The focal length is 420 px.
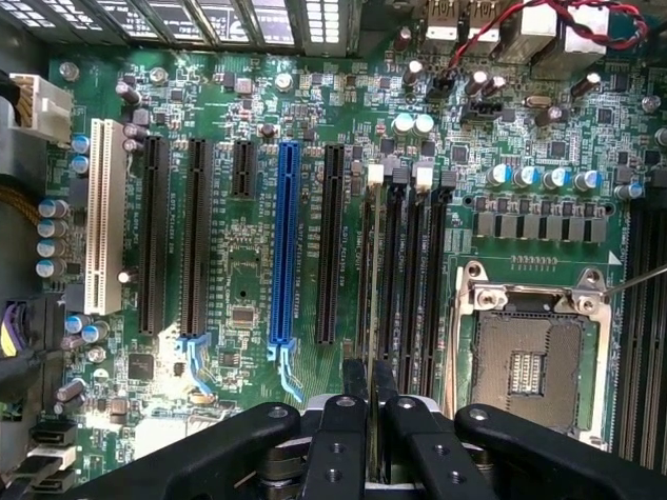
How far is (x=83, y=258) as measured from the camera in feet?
0.628

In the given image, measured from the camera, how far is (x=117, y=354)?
193 mm

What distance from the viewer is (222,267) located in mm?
193

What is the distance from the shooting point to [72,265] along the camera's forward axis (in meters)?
0.191

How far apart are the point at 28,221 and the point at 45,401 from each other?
0.269 feet

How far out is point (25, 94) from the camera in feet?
0.543

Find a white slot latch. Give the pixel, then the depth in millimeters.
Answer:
[377,175], 173 millimeters

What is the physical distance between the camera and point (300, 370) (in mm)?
193

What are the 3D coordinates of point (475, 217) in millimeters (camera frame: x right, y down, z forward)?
(65, -15, 190)

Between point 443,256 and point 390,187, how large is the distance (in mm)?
41

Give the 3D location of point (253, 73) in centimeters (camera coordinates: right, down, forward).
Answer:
(-3.7, -8.2, 19.1)

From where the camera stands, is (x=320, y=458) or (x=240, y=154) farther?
(x=240, y=154)

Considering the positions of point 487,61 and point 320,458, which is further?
point 487,61

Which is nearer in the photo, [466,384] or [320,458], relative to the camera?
[320,458]

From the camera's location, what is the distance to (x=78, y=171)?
7.21 inches

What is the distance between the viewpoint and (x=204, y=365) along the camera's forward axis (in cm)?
19.4

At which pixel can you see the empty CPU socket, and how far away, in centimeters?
[528,361], 19.3 centimeters

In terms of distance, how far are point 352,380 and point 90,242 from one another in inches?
5.03

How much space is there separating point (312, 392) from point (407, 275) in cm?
7.0

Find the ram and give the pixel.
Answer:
(372,273)
